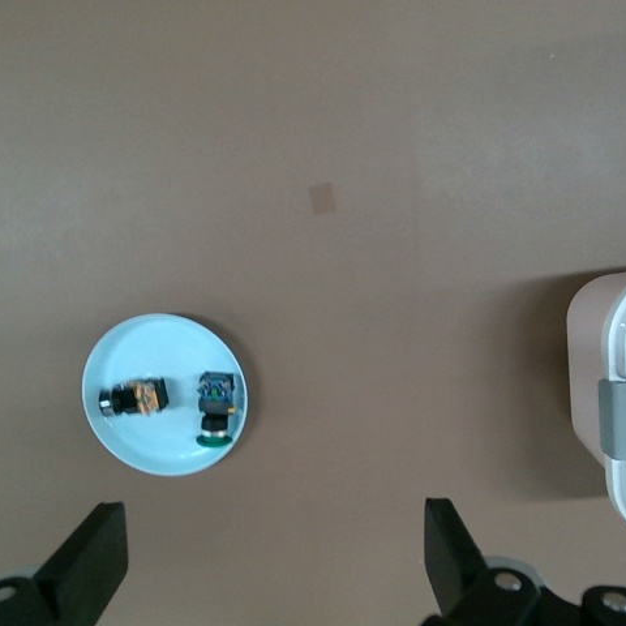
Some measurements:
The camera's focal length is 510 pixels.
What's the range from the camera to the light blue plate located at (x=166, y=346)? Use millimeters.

565 mm

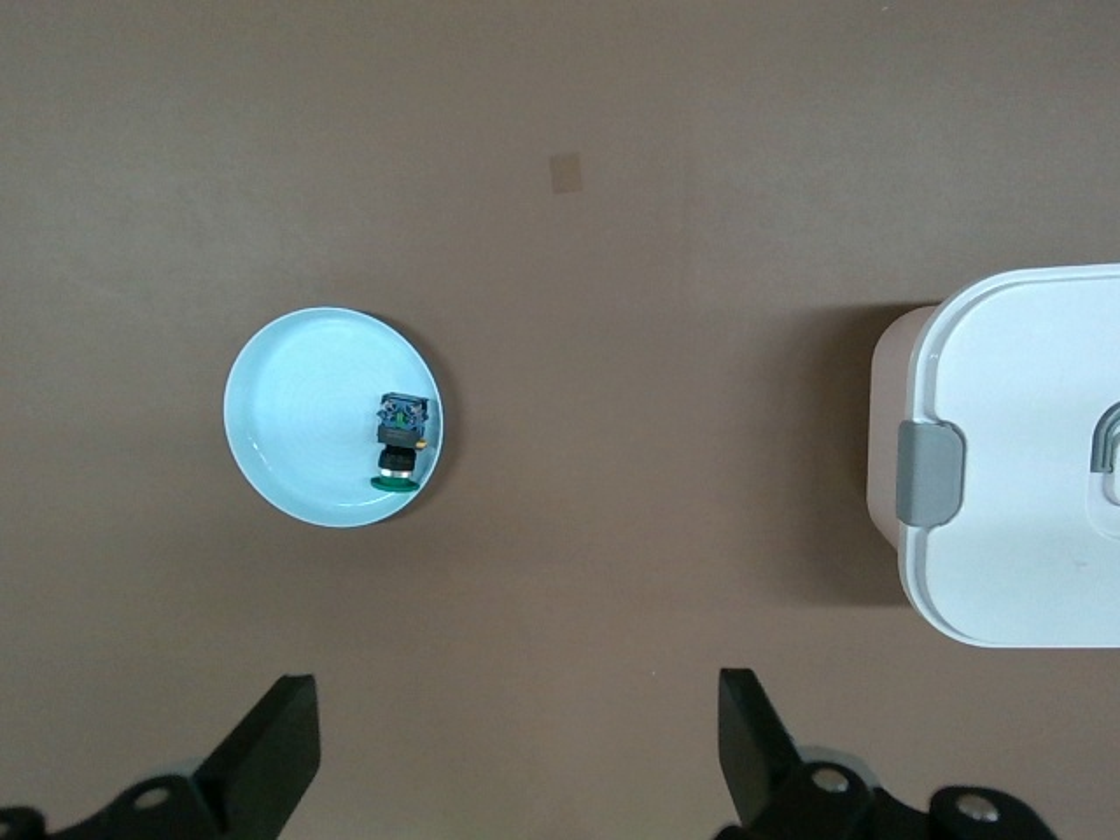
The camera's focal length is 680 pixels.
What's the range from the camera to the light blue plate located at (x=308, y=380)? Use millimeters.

573 mm

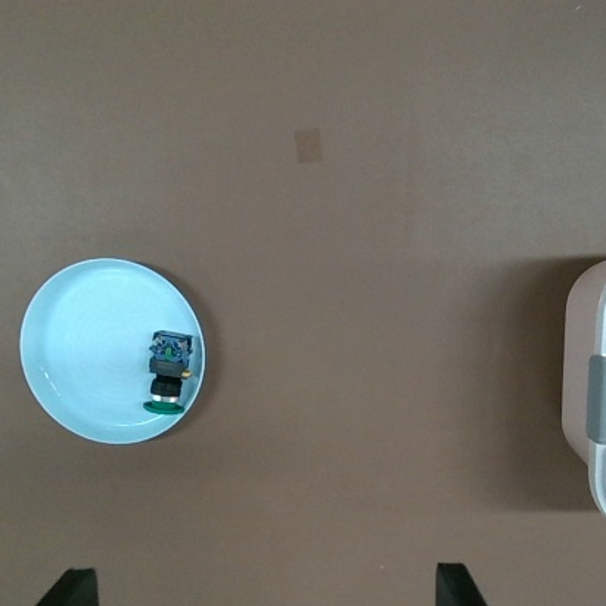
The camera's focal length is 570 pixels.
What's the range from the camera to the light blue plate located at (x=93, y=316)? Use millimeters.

572 mm

